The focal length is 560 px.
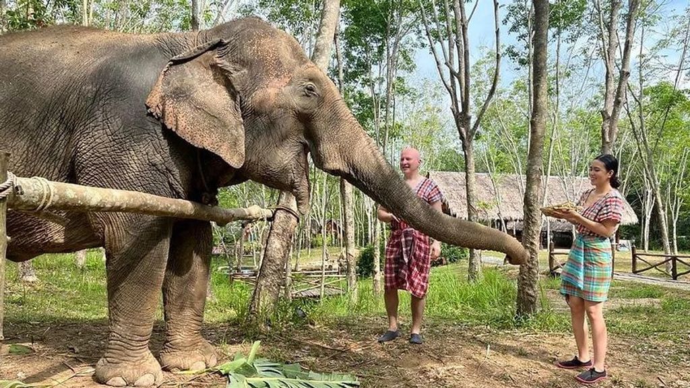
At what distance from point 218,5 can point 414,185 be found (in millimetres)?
12730

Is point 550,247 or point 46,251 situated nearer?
point 46,251

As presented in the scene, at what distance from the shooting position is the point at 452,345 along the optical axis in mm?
4922

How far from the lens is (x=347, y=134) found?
3609 millimetres

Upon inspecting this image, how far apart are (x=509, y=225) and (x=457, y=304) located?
89.0 ft

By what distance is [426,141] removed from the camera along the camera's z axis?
40.0m

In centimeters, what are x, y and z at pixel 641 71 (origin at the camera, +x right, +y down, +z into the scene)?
(1261, -524, 2384)

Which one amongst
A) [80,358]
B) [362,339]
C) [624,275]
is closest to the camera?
[80,358]

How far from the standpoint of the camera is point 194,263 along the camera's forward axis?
13.4 ft

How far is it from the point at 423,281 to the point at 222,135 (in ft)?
7.68

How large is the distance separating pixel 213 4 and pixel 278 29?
1276cm

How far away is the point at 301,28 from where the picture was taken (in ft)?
63.4

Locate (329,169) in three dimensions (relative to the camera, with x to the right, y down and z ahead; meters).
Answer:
(-0.10, -0.16, 3.54)

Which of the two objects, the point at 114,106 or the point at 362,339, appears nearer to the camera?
the point at 114,106

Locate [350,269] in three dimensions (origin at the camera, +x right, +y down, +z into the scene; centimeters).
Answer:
(12, 155, 1152)

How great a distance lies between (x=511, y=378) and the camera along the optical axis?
13.1ft

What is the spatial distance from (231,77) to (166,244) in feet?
3.74

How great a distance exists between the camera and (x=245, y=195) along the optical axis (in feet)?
90.0

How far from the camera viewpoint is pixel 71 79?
11.8 ft

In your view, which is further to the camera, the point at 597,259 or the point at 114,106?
the point at 597,259

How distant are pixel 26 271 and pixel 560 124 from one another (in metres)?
33.9

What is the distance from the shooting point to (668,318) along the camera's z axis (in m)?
7.71

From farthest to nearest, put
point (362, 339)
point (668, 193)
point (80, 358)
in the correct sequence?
point (668, 193)
point (362, 339)
point (80, 358)
